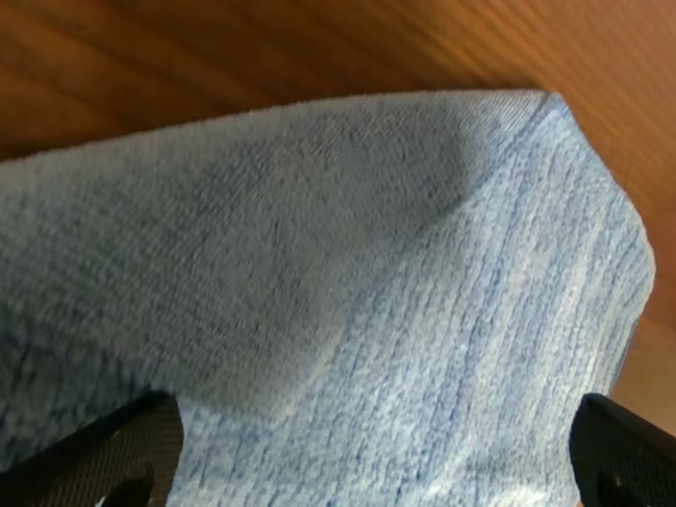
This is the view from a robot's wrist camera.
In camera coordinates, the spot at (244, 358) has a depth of 113 mm.
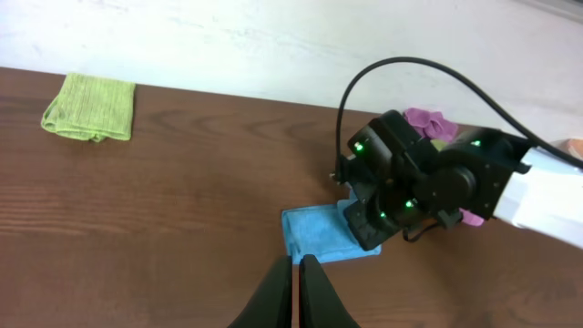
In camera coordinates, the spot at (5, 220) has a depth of 415 mm.
